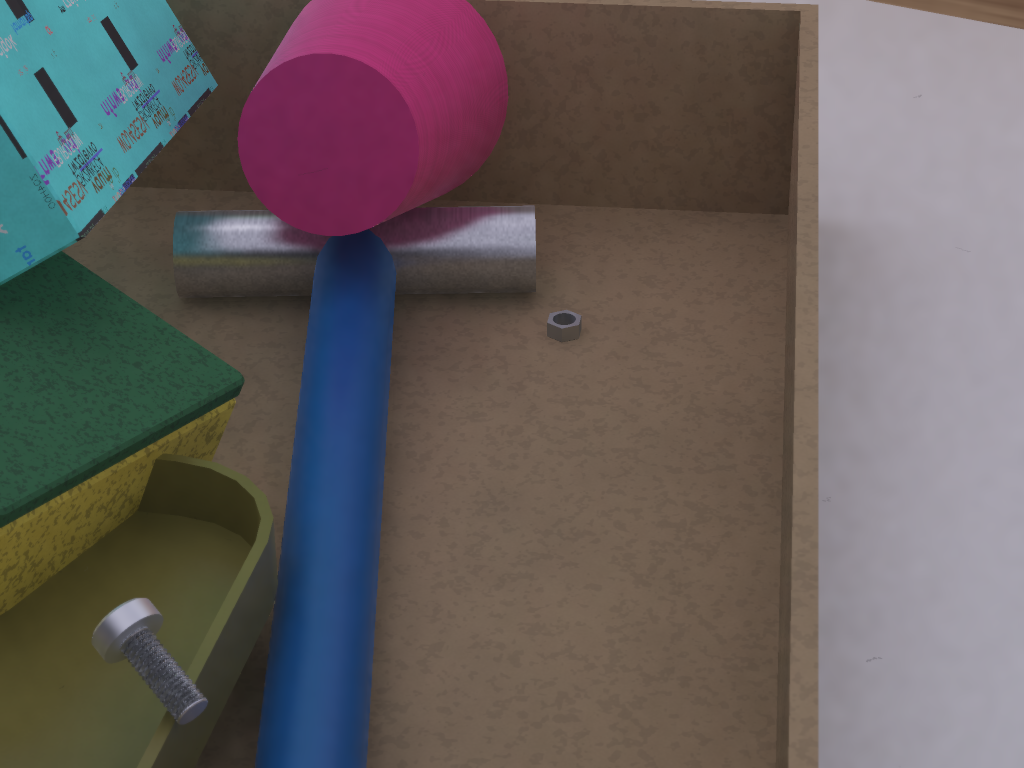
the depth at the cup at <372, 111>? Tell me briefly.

Roughly 64.8cm from the viewpoint.

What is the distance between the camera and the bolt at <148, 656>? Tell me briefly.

Its depth is about 48.7cm.

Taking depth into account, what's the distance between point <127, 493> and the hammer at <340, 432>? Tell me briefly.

It's about 6.4cm.

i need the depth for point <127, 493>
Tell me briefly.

Point <127, 493> sits about 57.1cm away.

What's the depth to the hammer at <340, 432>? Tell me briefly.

That's 60.9cm.

